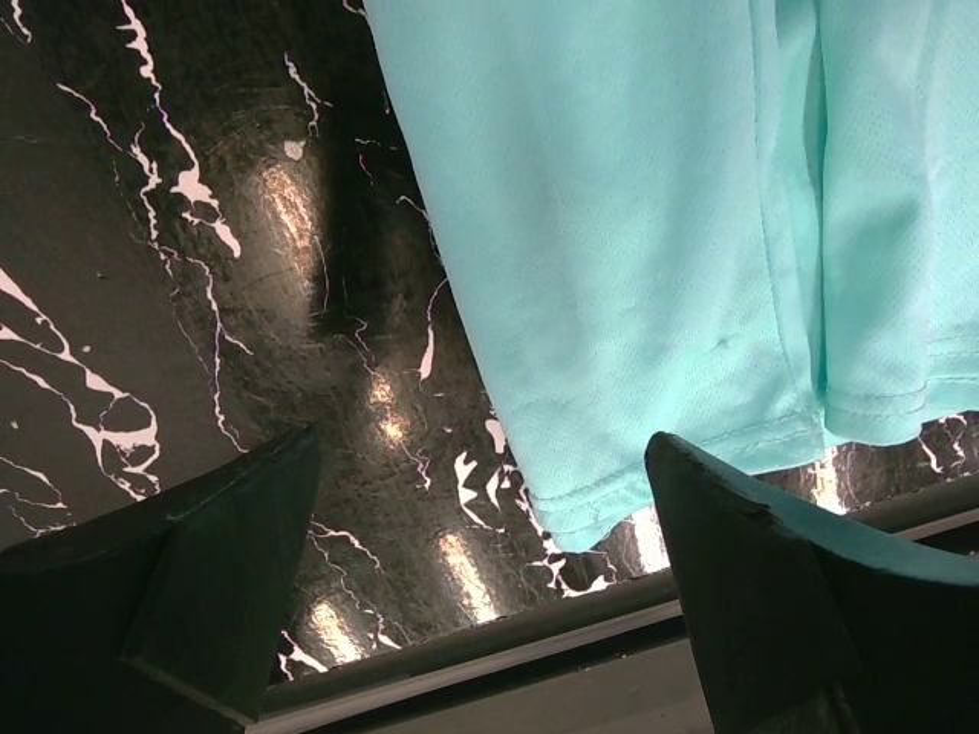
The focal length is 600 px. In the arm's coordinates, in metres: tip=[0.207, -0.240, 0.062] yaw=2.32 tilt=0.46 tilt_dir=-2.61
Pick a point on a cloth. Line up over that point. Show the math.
Cloth: pixel (705, 207)
Going straight down, the gripper lands at: (469, 364)
Offset right in the picture ≈ 0.066 m
Offset up in the picture ≈ 0.053 m
Picture right, in the arm's axes = (cos(yaw), sin(yaw)) = (cos(2.32), sin(2.32)) = (-0.681, 0.732)
Picture up, in the arm's axes = (-sin(yaw), cos(yaw)) = (-0.732, -0.681)
Move = offset right × picture right + offset up × picture up = 0.066 × (-0.681, 0.732) + 0.053 × (-0.732, -0.681) = (-0.084, 0.012) m
Goal = tip + move = (0.207, -0.240) + (-0.084, 0.012) = (0.123, -0.228) m
Length of the move = √((-0.084)² + 0.012²) = 0.085 m
Lined up before the move (within 0.02 m)? 0.085 ≥ 0.02, so no
